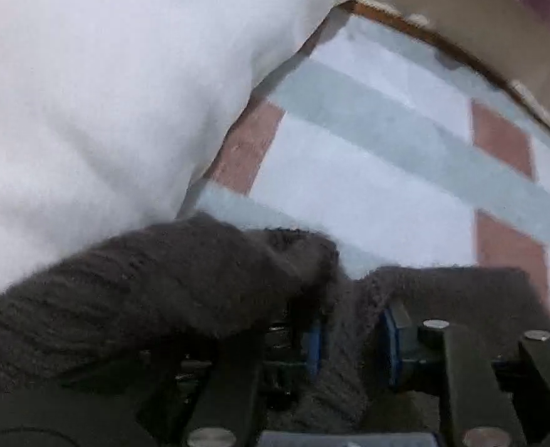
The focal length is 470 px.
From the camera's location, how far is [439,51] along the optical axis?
0.386m

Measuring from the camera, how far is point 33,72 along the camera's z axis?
110mm

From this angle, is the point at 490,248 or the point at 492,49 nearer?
the point at 490,248

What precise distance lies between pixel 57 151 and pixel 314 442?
0.292ft

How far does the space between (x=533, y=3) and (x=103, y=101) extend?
35.4cm

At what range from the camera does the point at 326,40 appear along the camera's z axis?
32.1 centimetres

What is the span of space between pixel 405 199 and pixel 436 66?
0.176m

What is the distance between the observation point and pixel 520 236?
28.1 cm

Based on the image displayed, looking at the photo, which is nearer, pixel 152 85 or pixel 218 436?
pixel 218 436

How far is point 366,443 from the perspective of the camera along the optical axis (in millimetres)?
64

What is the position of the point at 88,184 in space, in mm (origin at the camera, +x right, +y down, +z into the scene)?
(-48, -9, 114)

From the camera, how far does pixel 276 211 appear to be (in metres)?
0.217

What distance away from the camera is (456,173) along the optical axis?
0.290 metres

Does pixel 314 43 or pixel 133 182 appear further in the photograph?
pixel 314 43

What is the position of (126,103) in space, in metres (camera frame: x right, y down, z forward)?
(-0.041, -0.032, 0.122)

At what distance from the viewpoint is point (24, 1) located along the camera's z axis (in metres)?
0.113

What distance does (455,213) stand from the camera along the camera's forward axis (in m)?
0.267

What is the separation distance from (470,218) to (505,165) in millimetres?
85

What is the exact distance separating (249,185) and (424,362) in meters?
0.139

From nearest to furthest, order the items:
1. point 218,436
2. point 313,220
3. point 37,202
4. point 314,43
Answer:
point 218,436 → point 37,202 → point 313,220 → point 314,43

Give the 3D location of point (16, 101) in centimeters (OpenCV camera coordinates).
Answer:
(-6.8, -3.0, 10.6)

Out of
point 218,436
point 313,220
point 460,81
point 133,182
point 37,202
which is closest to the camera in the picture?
point 218,436

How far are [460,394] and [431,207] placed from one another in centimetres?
20.4
